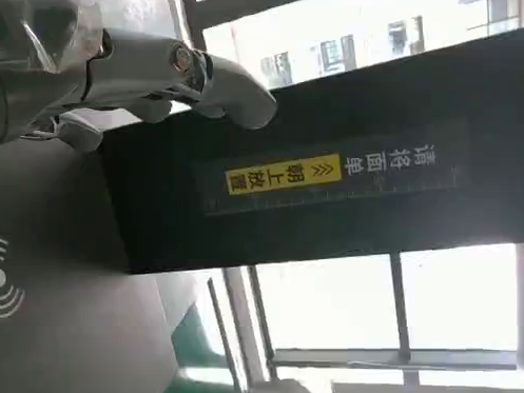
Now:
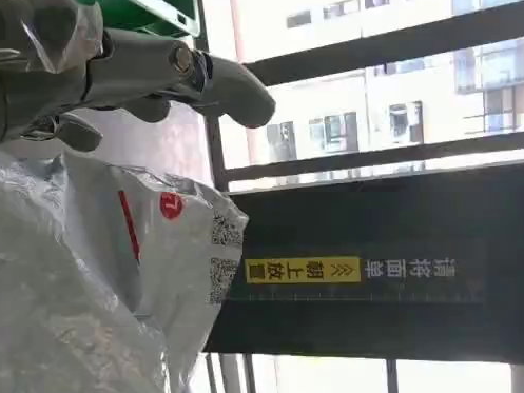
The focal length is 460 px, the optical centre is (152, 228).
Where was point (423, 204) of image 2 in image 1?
[400, 92]
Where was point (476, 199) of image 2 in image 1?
[454, 80]
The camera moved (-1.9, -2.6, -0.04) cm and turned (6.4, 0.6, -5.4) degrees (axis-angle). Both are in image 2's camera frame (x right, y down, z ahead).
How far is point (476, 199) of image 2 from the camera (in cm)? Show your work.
Same point in image 1: (454, 80)
Lens distortion: small
With the camera's turn undone = (454, 80) rotated by (-6.4, -0.6, 5.4) degrees = (449, 163)
Parallax in y = 163 - 199 = -36 px
Pixels from centre = 163 - 228 = -65 px
Depth = (focal length * move down - pixels from centre * move ahead) / parallax = (460 * (-2.6) - (-65) * (-0.04)) / (-36) = (-1196 - 2.6) / (-36) = -1198.6 / (-36) = 33.3 cm
